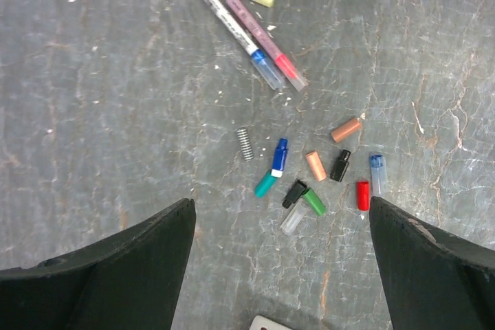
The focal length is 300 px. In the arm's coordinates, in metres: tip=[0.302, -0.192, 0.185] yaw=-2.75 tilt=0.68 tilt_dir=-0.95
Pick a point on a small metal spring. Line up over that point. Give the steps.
Small metal spring: pixel (245, 144)
Where the gripper would land: (313, 147)
Error right in the picture ≈ -0.073 m
Error up in the picture ≈ 0.005 m
Picture right, in the arm's axes = (cos(yaw), sin(yaw)) = (cos(-2.75), sin(-2.75)) = (-0.924, -0.382)
Picture up, in the arm's axes = (-sin(yaw), cos(yaw)) = (0.382, -0.924)
Move = error right × picture right + error up × picture up = -0.073 × (-0.924, -0.382) + 0.005 × (0.382, -0.924) = (0.069, 0.023) m
New position = tip + move = (0.302, -0.192) + (0.069, 0.023) = (0.371, -0.169) m
Distance to move = √(0.069² + 0.023²) = 0.073 m
Lined up to begin with (within 0.02 m)? 0.073 ≥ 0.02, so no
